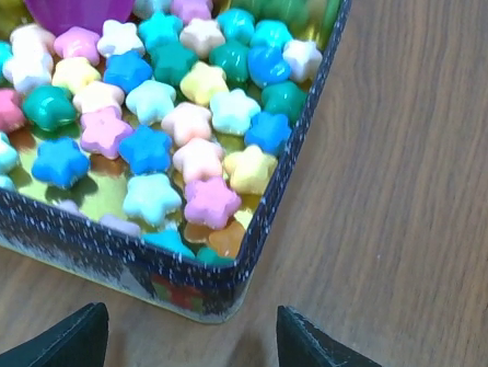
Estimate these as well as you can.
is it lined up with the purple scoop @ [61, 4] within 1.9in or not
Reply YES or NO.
NO
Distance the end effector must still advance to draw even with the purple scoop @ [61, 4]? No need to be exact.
roughly 6in
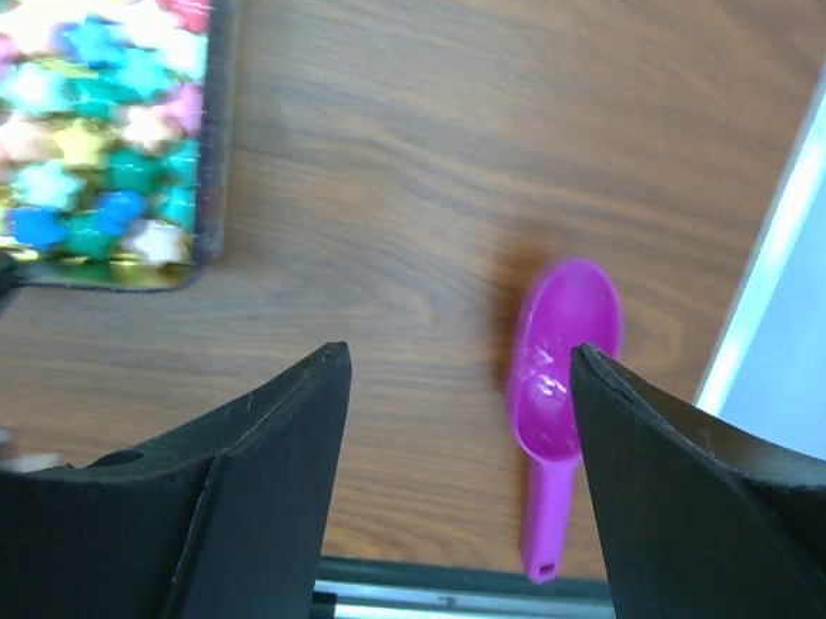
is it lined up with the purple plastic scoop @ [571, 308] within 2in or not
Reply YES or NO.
NO
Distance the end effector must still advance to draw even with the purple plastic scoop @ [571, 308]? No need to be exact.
roughly 4in
